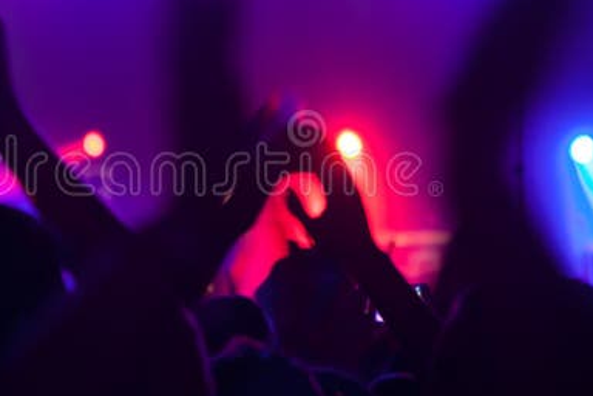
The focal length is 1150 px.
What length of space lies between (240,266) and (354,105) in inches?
91.8

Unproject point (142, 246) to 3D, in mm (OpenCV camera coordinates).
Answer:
(-138, 44, 1032)

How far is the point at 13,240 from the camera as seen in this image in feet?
4.56

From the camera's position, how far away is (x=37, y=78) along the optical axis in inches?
506

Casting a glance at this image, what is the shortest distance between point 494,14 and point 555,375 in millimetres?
11920

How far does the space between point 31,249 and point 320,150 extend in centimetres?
64

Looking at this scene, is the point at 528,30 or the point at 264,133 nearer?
the point at 264,133

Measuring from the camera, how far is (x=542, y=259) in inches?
60.3

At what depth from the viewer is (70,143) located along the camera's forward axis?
12923 mm

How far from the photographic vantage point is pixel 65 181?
1597 mm

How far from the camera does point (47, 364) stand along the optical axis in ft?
3.01

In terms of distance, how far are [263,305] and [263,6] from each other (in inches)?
372

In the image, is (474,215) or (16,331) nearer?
(16,331)

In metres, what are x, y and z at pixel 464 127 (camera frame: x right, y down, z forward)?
(0.26, -0.11, 1.85)

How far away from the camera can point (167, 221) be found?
3.65 feet

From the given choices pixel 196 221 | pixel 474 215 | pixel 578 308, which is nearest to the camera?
pixel 196 221

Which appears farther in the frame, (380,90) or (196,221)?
(380,90)

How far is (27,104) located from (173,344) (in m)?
12.1

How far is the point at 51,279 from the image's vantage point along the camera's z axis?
1397mm

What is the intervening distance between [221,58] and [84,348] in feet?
1.39

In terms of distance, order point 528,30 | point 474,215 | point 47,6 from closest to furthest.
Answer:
point 474,215 → point 47,6 → point 528,30

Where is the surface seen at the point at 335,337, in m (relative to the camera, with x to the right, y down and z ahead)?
(0.11, 0.40, 3.31)

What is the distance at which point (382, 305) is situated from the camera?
88.4 inches
